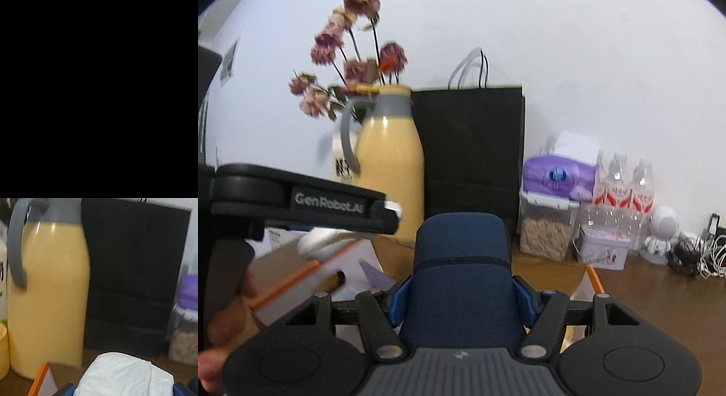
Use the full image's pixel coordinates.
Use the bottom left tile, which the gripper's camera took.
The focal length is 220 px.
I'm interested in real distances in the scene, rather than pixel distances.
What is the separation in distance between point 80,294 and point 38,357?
0.392 feet

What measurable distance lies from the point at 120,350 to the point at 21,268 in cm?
28.9

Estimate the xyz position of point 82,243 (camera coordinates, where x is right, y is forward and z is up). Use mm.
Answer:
(-27, 343, 84)

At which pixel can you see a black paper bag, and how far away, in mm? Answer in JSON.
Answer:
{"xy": [135, 276], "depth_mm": 441}

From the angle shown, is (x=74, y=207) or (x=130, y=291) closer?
(x=74, y=207)

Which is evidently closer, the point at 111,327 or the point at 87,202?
the point at 87,202

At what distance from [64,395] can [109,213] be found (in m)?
0.384

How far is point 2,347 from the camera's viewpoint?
0.326m

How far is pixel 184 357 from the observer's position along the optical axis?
448mm

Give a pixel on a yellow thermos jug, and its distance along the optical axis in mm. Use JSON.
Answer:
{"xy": [48, 282], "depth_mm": 310}

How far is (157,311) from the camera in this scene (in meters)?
0.448

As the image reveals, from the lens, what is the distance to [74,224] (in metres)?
0.329

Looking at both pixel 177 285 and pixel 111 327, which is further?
pixel 111 327

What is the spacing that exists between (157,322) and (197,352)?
0.110 metres

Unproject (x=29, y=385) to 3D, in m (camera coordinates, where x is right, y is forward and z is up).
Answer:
(-0.118, 0.335, -0.140)

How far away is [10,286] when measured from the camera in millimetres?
324

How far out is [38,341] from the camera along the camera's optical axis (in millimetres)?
332

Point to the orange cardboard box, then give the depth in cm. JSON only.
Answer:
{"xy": [39, 374], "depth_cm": 25.2}

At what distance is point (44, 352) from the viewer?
13.28 inches

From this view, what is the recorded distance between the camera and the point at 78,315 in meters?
0.359
